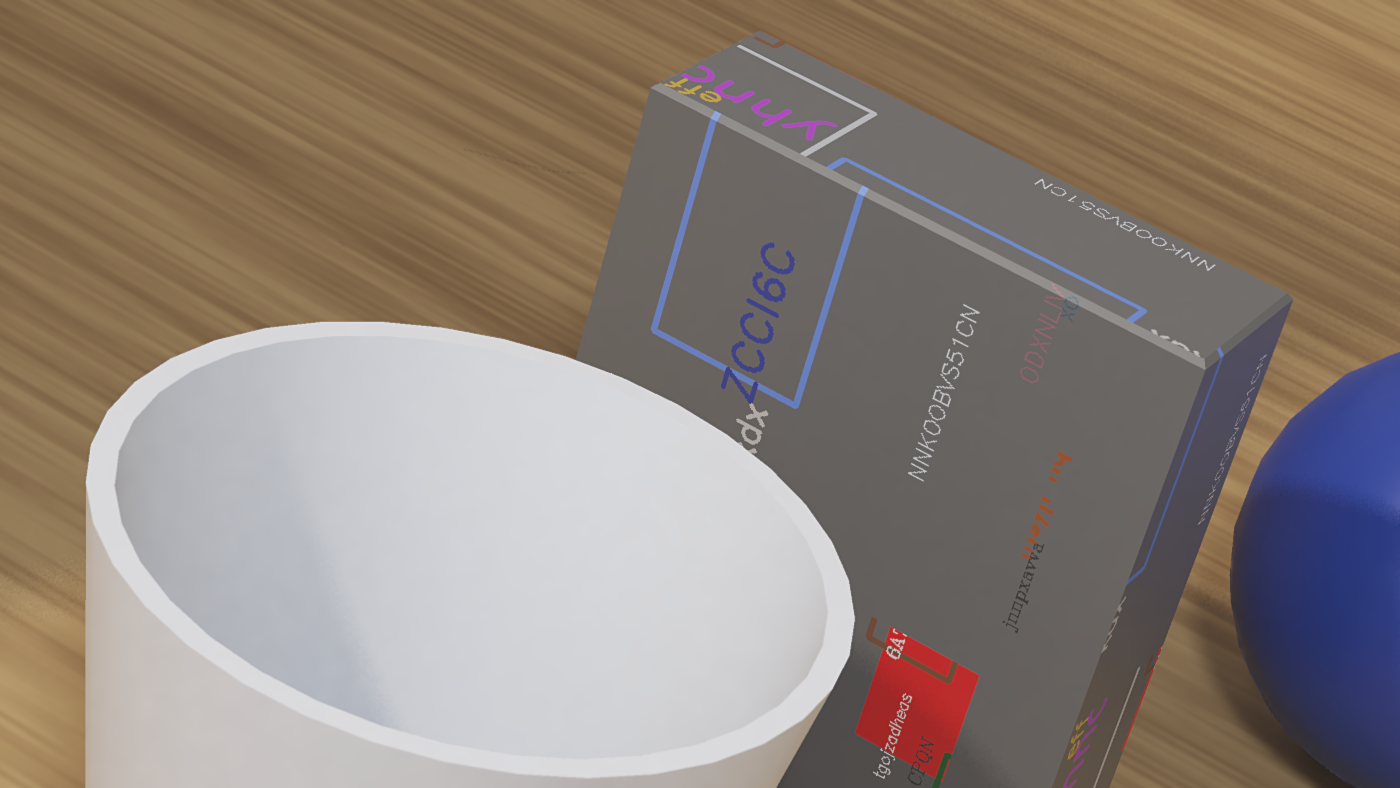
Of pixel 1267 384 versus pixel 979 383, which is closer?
pixel 979 383

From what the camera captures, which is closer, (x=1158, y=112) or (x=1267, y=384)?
(x=1267, y=384)

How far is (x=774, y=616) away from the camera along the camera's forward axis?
0.450 m

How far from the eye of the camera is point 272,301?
612 millimetres

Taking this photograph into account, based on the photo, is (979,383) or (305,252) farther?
(305,252)

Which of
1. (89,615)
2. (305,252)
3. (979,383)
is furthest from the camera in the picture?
(305,252)

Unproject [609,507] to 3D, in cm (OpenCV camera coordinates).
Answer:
(-1.1, 1.3, 46.8)

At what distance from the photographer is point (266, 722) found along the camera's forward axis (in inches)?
15.71

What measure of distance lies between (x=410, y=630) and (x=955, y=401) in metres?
0.072

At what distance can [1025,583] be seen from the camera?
1.618 feet

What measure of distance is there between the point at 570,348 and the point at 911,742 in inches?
5.20

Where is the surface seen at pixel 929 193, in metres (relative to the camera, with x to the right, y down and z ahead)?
(0.028, -0.024, 0.490)

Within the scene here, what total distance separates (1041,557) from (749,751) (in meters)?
0.090

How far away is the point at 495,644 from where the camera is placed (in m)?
0.477

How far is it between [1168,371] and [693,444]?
0.190ft

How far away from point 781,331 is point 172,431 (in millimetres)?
88

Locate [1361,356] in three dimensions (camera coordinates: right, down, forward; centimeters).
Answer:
(11.3, -0.6, 68.7)

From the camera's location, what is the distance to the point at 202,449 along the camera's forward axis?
0.451 metres

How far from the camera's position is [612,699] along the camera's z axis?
47.2 centimetres

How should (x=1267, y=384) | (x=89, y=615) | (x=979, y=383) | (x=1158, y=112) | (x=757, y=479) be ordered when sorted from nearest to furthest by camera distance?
(x=89, y=615) → (x=757, y=479) → (x=979, y=383) → (x=1267, y=384) → (x=1158, y=112)

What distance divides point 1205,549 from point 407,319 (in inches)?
5.04

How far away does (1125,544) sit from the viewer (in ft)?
1.588

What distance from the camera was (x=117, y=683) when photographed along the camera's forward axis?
41.7cm
